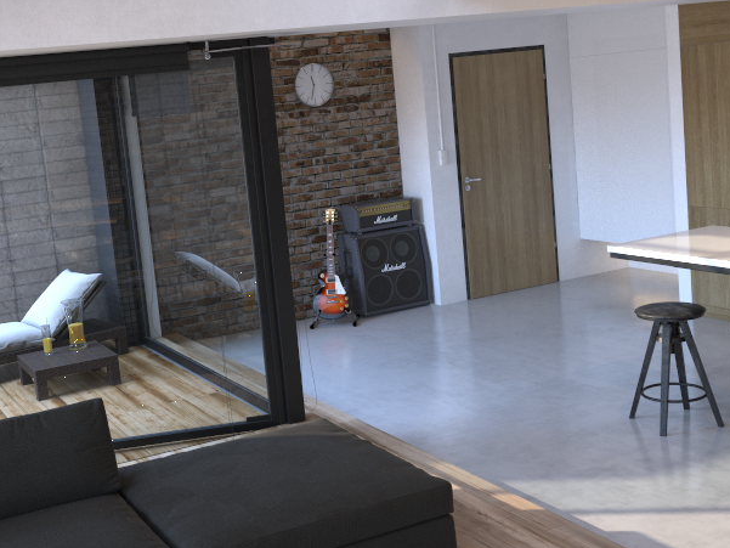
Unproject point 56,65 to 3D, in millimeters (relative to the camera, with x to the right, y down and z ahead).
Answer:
(-1443, -978, 4915)

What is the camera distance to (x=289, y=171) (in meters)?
9.02

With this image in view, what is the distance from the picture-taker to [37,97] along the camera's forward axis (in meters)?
5.28

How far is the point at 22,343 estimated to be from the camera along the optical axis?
17.9ft

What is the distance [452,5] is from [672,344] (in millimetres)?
2143

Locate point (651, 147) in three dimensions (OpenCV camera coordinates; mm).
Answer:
(2350, -1045, 9081)

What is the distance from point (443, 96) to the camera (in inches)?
360

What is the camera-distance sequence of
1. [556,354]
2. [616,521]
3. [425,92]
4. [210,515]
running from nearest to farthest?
[210,515]
[616,521]
[556,354]
[425,92]

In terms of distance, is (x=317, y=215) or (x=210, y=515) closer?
(x=210, y=515)

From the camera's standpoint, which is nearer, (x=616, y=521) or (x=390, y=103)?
(x=616, y=521)

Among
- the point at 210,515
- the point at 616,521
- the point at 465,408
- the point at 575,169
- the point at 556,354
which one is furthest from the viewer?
the point at 575,169

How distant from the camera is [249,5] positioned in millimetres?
4867

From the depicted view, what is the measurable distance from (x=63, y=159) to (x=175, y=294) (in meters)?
0.90

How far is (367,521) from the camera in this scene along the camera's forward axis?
372 cm

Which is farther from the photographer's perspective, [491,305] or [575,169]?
[575,169]

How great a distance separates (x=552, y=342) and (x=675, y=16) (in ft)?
8.21

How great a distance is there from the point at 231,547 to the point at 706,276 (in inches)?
217

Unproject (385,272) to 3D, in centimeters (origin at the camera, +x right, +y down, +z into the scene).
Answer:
(17, -1, 917)

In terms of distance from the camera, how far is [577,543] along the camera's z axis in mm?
4360

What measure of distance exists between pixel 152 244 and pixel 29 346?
2.70 ft

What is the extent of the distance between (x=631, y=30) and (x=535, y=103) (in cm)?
103

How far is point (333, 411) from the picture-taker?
20.7ft

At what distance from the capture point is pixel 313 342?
8.43 meters
